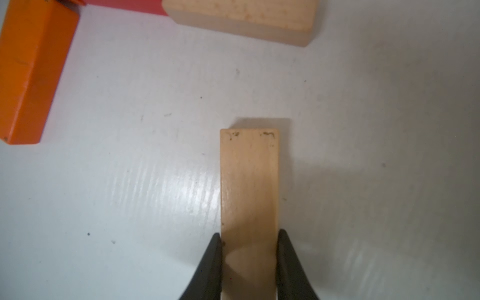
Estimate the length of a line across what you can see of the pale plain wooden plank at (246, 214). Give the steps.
Physical size ≈ 2.8 cm
Endpoints: (221, 214), (277, 214)
Size in the image = 277 − 221 = 56 px
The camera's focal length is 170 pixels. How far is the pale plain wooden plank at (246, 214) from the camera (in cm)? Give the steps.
Distance from the camera = focal length × physical size ÷ size in the image = 170 × 2.8 ÷ 56 = 8.5 cm
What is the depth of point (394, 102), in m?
0.086
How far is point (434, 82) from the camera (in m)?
0.084
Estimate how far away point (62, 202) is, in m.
0.117
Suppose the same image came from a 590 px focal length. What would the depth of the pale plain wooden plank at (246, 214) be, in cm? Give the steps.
Distance from the camera = focal length × physical size ÷ size in the image = 590 × 2.8 ÷ 56 = 29.5 cm
